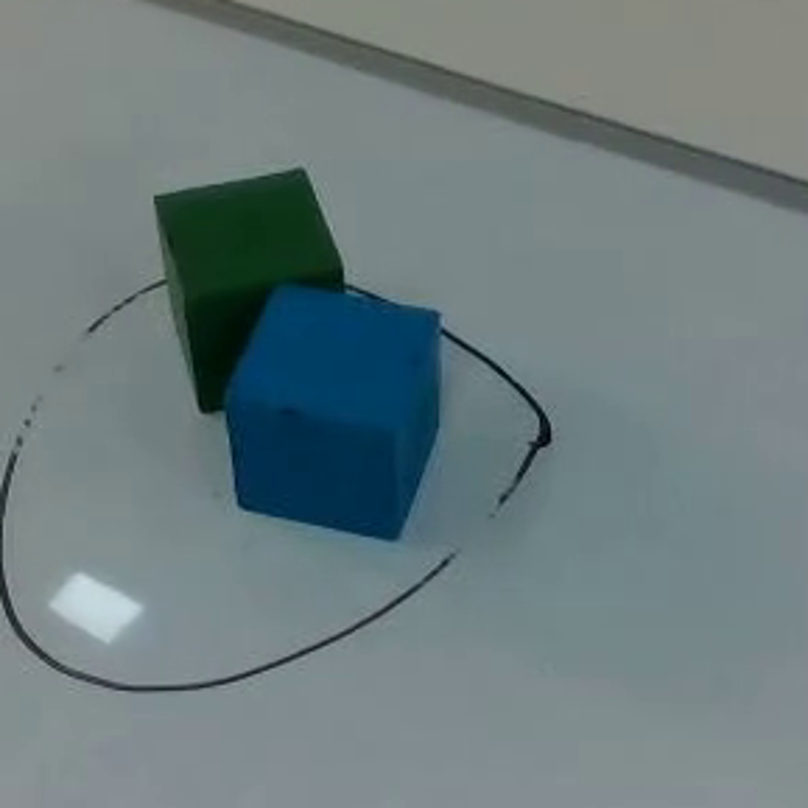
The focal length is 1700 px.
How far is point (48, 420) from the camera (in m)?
0.539
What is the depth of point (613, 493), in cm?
50.2
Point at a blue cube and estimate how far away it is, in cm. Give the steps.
Position in the image: (331, 404)
Edges: (309, 520), (355, 298)
Size in pixels = √((355 − 309)² + (520 − 298)²) = 227 px
True size ≈ 6.5 cm
Depth = focal length × true size / size in pixels = 1700 × 6.5 / 227 = 48.7 cm
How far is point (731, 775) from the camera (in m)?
0.437
